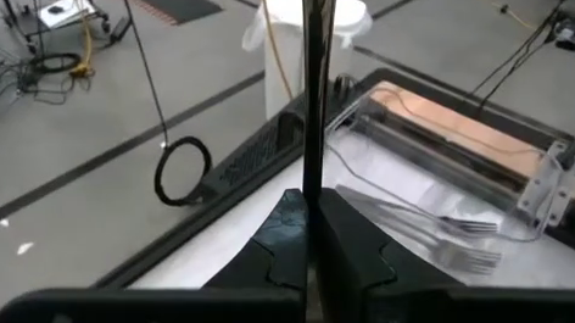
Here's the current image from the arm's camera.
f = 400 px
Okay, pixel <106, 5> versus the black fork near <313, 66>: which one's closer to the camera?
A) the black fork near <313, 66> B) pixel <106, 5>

A

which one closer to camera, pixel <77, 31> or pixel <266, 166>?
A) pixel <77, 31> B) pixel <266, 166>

B

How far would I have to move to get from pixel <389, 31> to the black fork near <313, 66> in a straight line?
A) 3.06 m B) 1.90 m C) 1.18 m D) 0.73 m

A

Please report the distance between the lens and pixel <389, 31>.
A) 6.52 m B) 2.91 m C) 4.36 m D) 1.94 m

B

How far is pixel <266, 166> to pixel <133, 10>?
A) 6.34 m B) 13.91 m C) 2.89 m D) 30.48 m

C

